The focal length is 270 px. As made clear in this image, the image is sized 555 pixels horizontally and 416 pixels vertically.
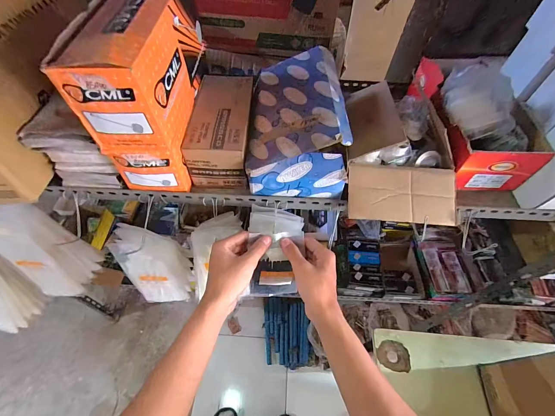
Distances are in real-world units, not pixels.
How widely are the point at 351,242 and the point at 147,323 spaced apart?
1122 mm

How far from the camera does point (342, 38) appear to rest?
913 millimetres

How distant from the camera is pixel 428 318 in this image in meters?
1.254

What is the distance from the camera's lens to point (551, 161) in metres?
0.494

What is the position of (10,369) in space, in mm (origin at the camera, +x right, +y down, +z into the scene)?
(-1173, 709, 1196)

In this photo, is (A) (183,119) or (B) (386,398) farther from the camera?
(A) (183,119)

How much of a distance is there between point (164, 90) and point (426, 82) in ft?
1.940

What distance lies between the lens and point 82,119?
38.7cm

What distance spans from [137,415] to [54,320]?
56.31 inches

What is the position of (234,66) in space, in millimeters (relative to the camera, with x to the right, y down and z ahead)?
(-127, -417, 802)

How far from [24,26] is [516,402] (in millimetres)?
1170

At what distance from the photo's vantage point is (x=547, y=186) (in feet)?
1.634

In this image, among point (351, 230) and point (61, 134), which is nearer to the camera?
point (61, 134)

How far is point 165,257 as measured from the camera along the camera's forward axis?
1.857 feet

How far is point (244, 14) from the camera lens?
2.396ft

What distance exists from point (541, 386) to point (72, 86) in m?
0.889

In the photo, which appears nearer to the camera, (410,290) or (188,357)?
(188,357)

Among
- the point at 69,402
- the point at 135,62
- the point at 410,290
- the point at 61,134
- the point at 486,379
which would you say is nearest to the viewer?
the point at 135,62

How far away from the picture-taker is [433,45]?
702 mm

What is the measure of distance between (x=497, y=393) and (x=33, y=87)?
1088mm

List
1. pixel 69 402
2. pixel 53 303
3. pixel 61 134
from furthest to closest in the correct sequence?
pixel 53 303 → pixel 69 402 → pixel 61 134

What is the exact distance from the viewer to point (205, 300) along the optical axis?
1.236ft

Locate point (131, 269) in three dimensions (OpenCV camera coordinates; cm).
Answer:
(-30.5, 12.9, 56.6)
